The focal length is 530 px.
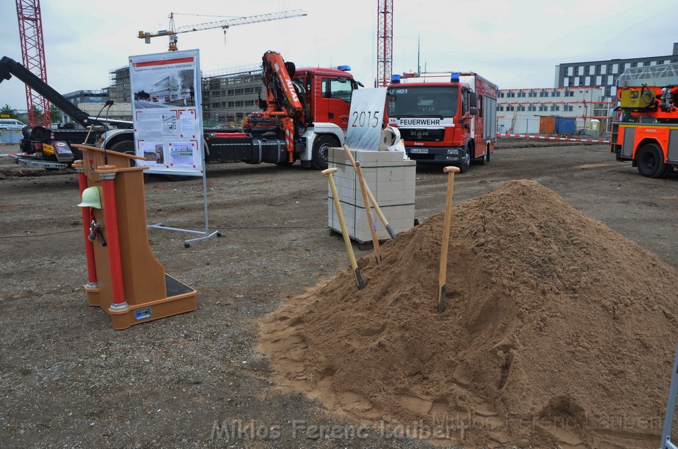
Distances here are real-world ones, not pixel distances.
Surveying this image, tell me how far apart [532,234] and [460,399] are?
1.37 metres

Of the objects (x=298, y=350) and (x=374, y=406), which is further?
(x=298, y=350)

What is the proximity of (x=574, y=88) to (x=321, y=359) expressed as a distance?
64439 millimetres

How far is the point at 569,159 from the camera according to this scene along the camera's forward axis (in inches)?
855

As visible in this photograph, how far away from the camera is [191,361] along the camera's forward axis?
395 centimetres

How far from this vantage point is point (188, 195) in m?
12.3

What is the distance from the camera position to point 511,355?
3.22 m

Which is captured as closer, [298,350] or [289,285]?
[298,350]

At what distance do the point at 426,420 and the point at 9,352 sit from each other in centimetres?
322

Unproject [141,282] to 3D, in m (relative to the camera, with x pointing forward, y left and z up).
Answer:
(4.57, 1.70, -0.50)

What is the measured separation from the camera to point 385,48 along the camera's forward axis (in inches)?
2749

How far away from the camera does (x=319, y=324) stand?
4281mm

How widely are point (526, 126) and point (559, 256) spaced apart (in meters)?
48.2

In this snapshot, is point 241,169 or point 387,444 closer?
point 387,444

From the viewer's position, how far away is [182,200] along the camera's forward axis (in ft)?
38.1

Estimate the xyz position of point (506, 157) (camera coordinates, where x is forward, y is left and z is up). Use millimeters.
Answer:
(23672, -7463, 3000)

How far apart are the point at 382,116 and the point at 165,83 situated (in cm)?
310

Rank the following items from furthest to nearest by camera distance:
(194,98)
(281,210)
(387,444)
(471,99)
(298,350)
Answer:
1. (471,99)
2. (281,210)
3. (194,98)
4. (298,350)
5. (387,444)

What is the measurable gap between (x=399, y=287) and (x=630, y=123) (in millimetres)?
14922

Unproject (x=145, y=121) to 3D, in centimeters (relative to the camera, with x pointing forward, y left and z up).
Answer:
(771, 282, 150)

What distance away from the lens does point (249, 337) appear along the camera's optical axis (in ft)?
14.4

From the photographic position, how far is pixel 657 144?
15.3 metres

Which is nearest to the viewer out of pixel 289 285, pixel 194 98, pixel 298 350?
pixel 298 350
